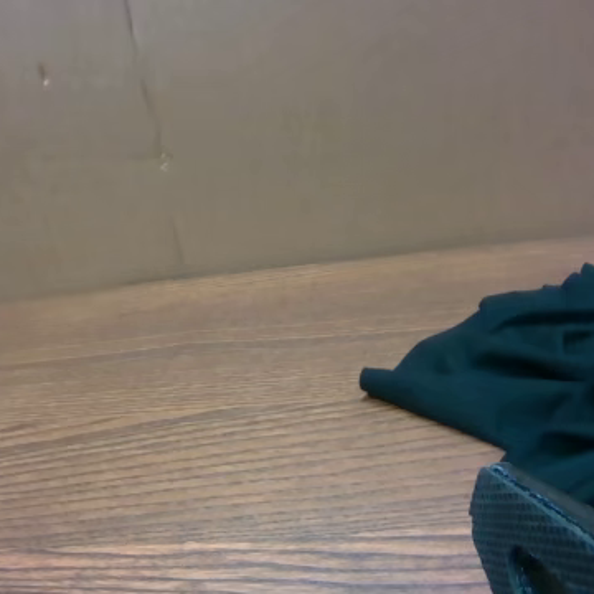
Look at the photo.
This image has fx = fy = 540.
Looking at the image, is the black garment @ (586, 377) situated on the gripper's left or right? right
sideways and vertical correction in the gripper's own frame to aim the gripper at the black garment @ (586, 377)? 23.6 cm to the right, 12.1 cm down
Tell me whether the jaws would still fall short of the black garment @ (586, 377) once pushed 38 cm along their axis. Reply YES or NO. NO
